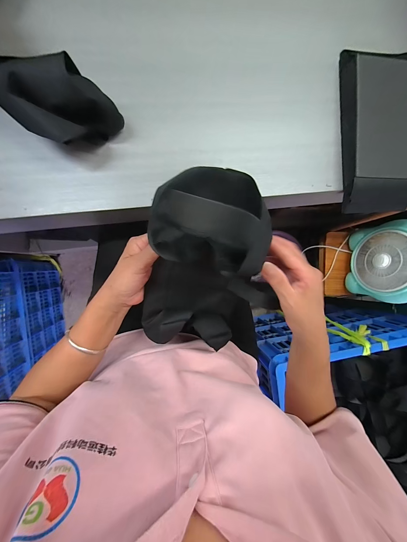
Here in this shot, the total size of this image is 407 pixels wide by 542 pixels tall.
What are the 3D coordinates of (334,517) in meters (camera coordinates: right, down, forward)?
(0.100, 0.189, 0.171)

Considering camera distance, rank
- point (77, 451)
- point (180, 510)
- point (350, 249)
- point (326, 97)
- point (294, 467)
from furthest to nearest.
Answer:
1. point (350, 249)
2. point (326, 97)
3. point (294, 467)
4. point (77, 451)
5. point (180, 510)

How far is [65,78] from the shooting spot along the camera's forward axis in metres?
0.282

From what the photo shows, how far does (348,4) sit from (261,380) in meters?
0.960

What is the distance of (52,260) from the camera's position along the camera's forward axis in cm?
98.5

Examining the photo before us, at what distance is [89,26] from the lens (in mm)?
379

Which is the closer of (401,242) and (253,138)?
(253,138)

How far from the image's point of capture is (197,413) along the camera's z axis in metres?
0.241

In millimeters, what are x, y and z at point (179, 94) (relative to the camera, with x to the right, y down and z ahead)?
(-45, -327, 411)

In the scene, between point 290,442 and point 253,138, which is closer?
point 290,442

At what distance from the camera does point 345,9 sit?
419 millimetres

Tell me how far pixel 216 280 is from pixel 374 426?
2.586 feet

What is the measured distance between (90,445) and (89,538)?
0.057 m

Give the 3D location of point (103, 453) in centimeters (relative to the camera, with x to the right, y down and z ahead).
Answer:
(-8.5, 15.4, 18.5)

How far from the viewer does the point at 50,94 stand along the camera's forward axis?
0.953 ft

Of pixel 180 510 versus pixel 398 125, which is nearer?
pixel 180 510

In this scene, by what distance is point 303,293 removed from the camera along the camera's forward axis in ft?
0.957

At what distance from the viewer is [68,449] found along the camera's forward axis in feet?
0.586

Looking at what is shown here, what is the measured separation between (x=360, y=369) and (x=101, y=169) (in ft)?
2.980

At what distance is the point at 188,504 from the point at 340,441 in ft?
0.775

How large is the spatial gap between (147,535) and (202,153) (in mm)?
469

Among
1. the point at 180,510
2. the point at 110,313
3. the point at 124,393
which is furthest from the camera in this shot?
the point at 110,313

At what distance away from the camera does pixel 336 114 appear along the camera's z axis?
0.437 m
